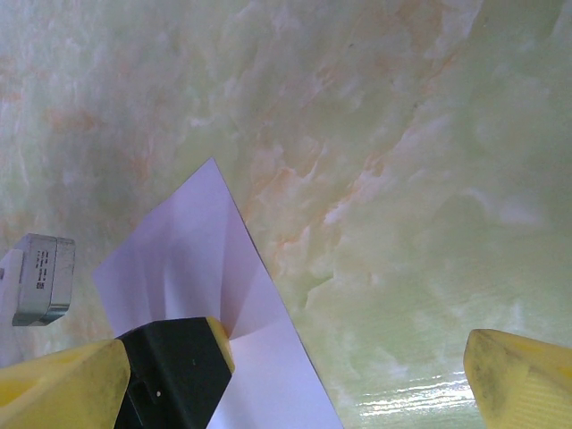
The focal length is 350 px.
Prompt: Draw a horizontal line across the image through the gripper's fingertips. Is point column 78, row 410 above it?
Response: no

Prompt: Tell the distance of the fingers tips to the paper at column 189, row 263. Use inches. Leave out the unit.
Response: 6.4

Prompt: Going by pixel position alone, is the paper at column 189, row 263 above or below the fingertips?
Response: above

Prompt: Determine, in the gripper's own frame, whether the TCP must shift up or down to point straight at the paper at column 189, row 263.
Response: down

